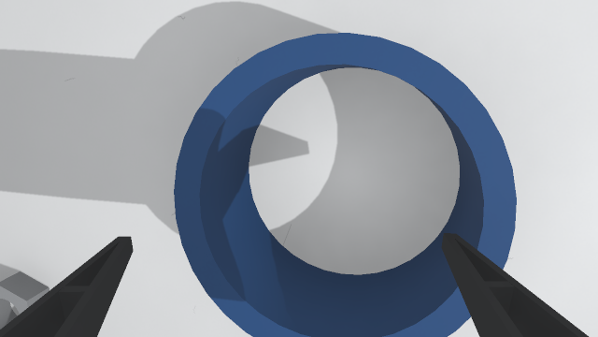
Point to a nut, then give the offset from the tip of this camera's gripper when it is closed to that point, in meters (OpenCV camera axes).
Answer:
(19, 295), offset (-0.111, 0.033, 0.077)

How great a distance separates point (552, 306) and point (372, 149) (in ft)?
0.274

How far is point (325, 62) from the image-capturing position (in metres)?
0.124

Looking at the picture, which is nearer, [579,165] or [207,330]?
[579,165]

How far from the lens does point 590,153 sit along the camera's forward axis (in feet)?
0.528

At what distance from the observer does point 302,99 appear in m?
0.176

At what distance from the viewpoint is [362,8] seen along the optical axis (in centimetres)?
16.6

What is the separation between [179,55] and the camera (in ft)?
0.596

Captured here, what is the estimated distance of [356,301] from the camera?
16.1 centimetres

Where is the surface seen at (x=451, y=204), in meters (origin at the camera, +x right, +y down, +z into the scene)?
(0.054, 0.013, 0.172)

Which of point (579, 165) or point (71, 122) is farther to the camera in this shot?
point (71, 122)

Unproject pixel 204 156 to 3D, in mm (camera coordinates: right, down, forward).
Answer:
(-26, -3, 135)

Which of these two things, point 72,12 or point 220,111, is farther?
point 72,12

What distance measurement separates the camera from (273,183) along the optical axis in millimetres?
184

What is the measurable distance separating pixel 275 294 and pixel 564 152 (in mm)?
106

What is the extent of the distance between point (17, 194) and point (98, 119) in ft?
0.169

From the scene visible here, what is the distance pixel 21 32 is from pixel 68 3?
24mm

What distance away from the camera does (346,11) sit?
0.168m
